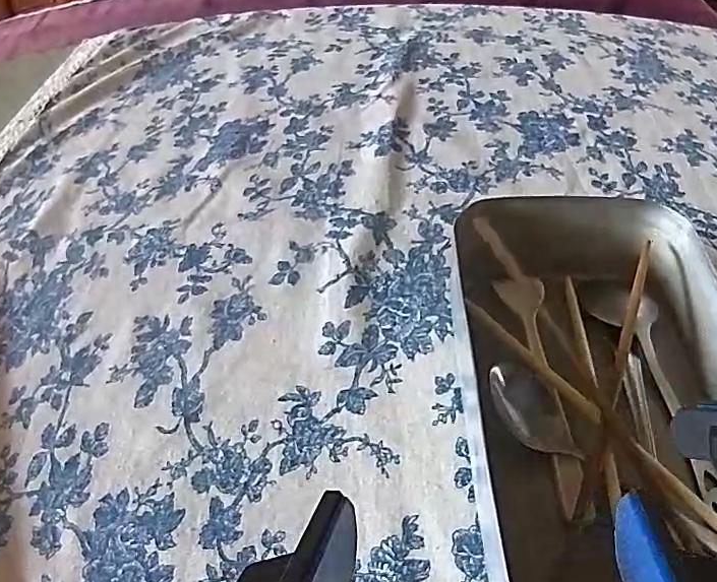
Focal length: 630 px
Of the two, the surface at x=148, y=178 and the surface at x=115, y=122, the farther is the surface at x=115, y=122.
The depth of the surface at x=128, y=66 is 57.3 cm.
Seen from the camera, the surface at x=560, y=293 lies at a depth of 31.4 cm.
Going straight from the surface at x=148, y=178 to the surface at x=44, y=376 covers 17.5 cm.
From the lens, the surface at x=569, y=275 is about 32.1 cm away.
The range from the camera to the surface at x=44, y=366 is 31.7 cm.
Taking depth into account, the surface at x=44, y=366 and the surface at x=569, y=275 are 29.3 cm apart.
